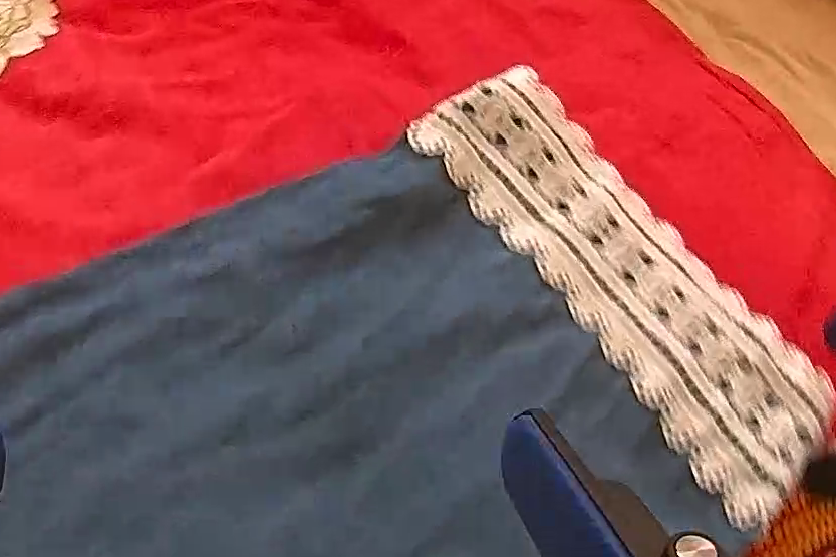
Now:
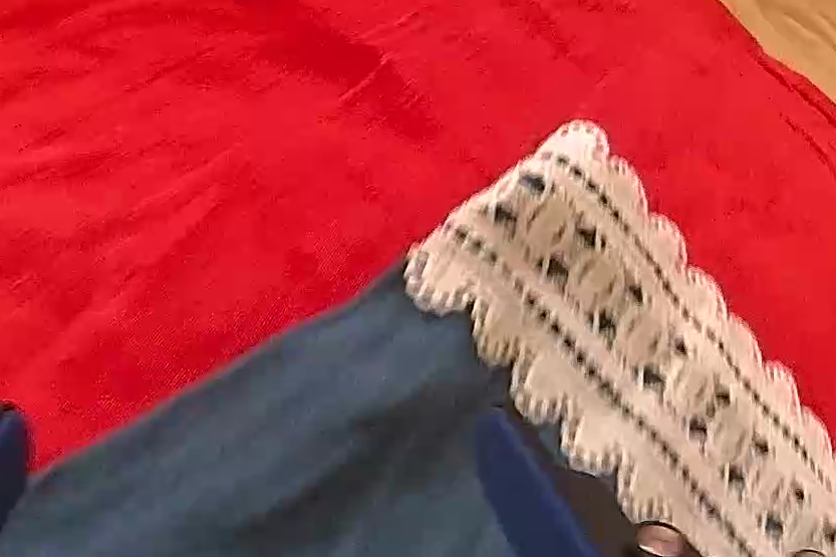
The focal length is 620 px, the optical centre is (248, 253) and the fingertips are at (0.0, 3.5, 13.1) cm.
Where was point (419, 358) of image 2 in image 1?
[413, 175]
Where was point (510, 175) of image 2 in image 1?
[472, 88]
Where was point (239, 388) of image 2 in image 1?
[306, 184]
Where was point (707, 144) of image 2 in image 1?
[632, 102]
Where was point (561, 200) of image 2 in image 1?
[501, 100]
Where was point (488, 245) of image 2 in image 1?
[455, 122]
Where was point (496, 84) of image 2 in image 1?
[479, 58]
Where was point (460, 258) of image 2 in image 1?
[437, 127]
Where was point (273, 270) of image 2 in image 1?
[333, 142]
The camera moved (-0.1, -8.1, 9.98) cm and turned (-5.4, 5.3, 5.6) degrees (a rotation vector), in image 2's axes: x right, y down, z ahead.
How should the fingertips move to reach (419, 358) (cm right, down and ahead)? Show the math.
Same point in image 1: (413, 175)
Lens distortion: small
Without the rotation = (413, 175) rotated by (5.4, -5.3, -5.6) degrees = (344, 104)
Parallax in y = 104 - 358 = -254 px
Pixels from centre = 104 - 253 = -149 px
Depth = (focal length * move down - pixels from centre * move ahead) / parallax = (620 * (-8.1) - (-149) * 9.98) / (-254) = (-5022 - (-1487.02)) / (-254) = -3534.98 / (-254) = 13.9 cm
Right of the camera ≈ 4.0 cm
Down from the camera ≈ 2.4 cm
From the fingertips = (right, down, depth) - fingertips = (4.0, 2.4, 13.9) - (0.0, 3.5, 13.1) = (4.0, -1.1, 0.8) cm
Would the fingertips close on that exact spot? maybe
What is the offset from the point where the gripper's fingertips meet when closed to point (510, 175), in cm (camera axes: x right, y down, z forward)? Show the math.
Same point in image 1: (472, 88)
Lens distortion: too large to triangulate
Depth ≈ 14.3 cm
Right of the camera ≈ 6.5 cm
Down from the camera ≈ -1.9 cm
From the fingertips = (right, down, depth) - fingertips = (6.5, -1.9, 14.3) - (0.0, 3.5, 13.1) = (6.5, -5.4, 1.2) cm
Would the fingertips close on that exact spot? no
